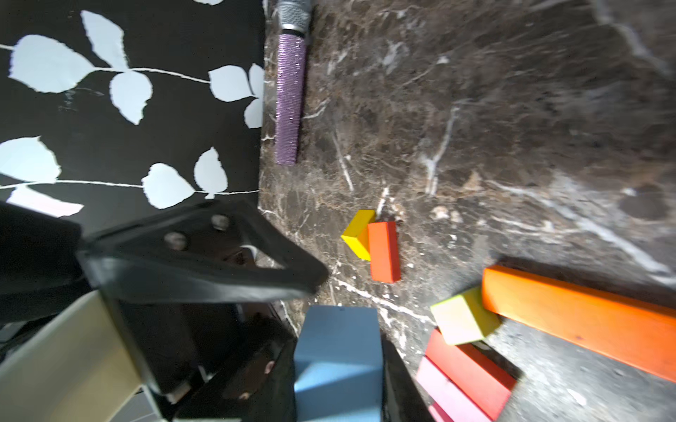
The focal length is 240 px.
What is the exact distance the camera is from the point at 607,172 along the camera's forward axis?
0.429 feet

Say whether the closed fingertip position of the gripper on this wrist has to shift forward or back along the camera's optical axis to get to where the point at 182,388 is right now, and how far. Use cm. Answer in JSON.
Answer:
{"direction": "forward", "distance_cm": 2.2}

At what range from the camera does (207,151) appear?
57.2 centimetres

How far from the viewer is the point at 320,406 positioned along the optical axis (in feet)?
0.27

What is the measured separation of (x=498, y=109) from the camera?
0.562 feet

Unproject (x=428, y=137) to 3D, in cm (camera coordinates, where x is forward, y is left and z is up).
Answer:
(21.8, -8.6, 6.8)

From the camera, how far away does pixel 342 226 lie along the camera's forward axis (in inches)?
12.99

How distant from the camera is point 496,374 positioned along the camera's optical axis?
17.2cm

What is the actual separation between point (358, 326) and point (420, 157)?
177mm

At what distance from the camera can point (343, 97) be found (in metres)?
0.31

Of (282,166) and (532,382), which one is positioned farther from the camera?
(282,166)

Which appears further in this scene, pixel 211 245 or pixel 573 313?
pixel 573 313

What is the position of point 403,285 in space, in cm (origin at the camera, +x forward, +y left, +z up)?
(24.9, -7.2, -6.8)

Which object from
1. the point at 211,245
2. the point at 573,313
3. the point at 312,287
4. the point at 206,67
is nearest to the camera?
the point at 312,287

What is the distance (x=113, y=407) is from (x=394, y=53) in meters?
0.32

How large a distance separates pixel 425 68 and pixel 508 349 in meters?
0.23

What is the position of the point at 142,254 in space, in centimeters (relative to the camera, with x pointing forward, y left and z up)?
(8.9, 7.2, -1.3)

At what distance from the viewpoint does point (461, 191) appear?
0.640 feet

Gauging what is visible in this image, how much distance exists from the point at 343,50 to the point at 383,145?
0.14 metres

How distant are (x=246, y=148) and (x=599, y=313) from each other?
25.72 inches

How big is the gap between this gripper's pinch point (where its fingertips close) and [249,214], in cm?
7.5

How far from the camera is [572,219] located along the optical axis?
14.3 cm

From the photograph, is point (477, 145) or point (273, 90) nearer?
point (477, 145)

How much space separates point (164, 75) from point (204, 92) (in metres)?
0.07

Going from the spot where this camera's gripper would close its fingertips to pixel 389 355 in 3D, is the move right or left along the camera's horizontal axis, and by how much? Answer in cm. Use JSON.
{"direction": "right", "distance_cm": 1.8}

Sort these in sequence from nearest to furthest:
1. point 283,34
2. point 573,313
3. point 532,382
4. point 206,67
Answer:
point 573,313, point 532,382, point 283,34, point 206,67

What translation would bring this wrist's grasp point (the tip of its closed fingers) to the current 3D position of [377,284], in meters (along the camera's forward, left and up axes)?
(0.184, -0.050, -0.024)
